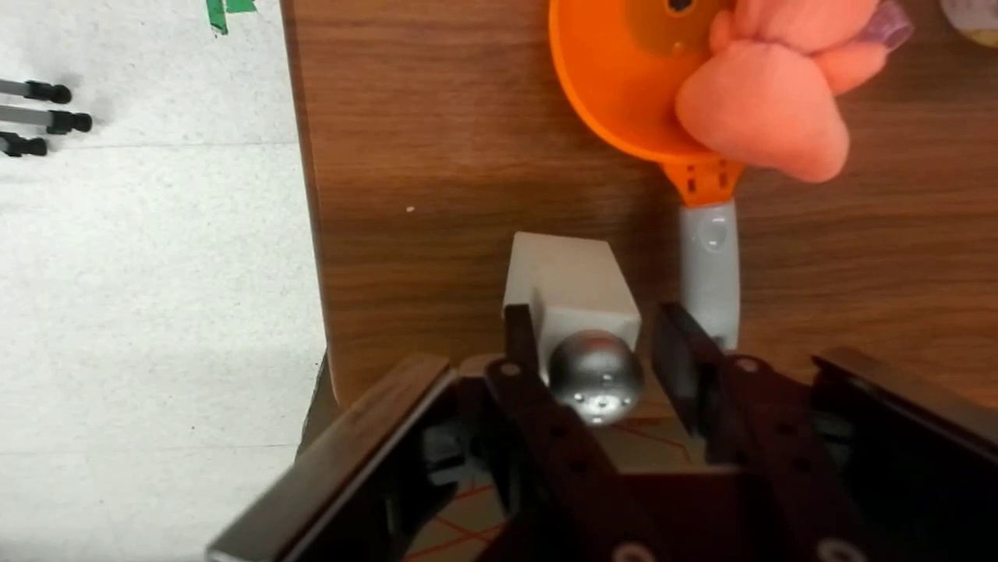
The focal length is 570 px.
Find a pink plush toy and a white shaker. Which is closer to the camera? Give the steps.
Pink plush toy: pixel (780, 109), depth ≈ 15.3 cm
White shaker: pixel (573, 272), depth ≈ 18.0 cm
Compare the depths: 15.3 < 18.0
Closer: pink plush toy
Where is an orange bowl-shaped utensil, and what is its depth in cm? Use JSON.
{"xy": [608, 101], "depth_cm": 17.9}
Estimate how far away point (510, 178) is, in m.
0.207
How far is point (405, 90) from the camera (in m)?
0.194
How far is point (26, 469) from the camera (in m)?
1.135
